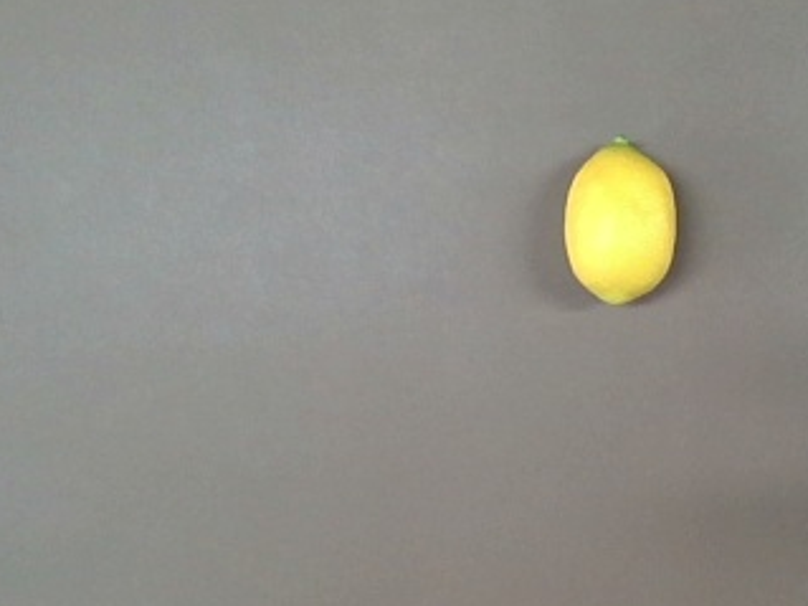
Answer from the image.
Query: Looking at this picture, how long is the lemon near (619, 206)?
Result: 0.092 m.
Query: what depth is the lemon near (619, 206) at
Result: 0.526 m.
Query: Is the lemon near (619, 206)'s width under 0.1 m?
Result: Yes.
